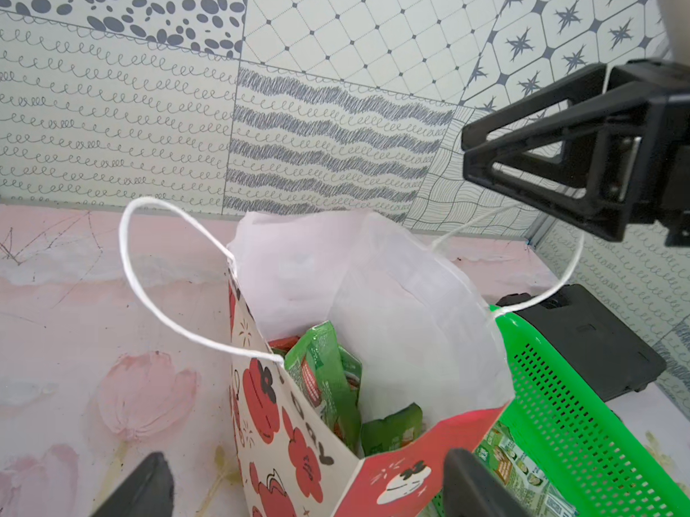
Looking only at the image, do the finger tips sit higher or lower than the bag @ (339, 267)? lower
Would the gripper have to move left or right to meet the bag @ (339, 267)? right
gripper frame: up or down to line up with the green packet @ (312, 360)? down
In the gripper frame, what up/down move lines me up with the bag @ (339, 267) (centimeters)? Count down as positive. 9.6
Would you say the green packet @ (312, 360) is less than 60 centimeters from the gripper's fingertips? yes
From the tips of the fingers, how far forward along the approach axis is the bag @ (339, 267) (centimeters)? 27.9
